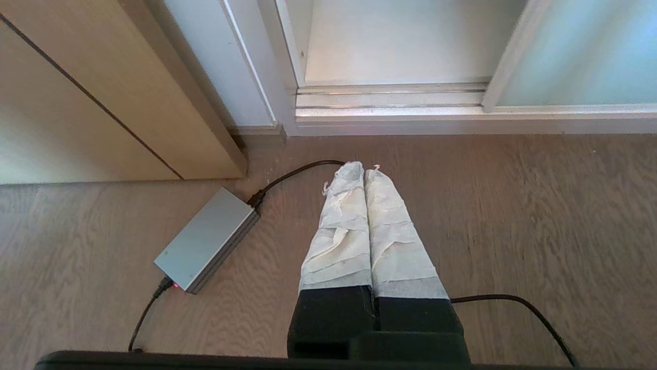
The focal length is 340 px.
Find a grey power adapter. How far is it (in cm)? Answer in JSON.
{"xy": [206, 240], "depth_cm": 68.7}
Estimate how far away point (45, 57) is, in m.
0.445
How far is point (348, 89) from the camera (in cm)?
82.1
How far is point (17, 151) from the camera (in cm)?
68.7
